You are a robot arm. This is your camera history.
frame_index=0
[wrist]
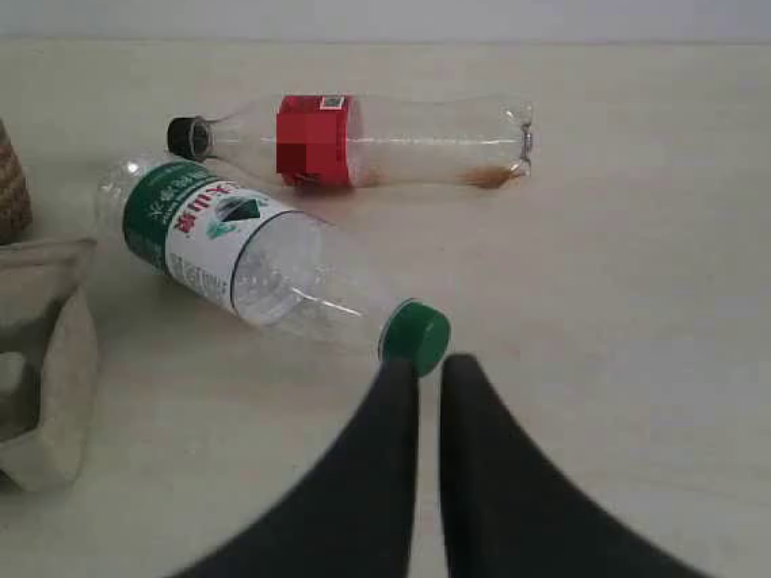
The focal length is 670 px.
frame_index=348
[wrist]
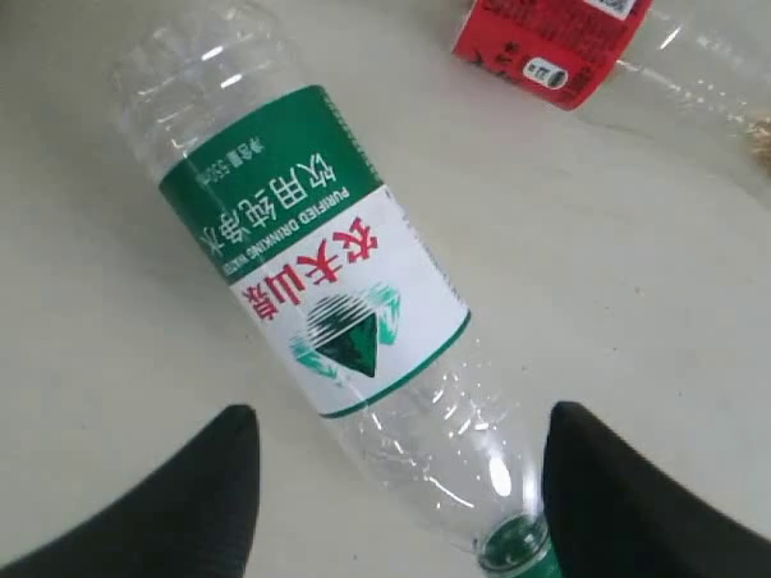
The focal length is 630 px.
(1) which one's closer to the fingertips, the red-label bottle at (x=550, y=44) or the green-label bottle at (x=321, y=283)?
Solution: The green-label bottle
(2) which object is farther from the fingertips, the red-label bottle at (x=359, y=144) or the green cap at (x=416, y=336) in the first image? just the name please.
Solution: The red-label bottle
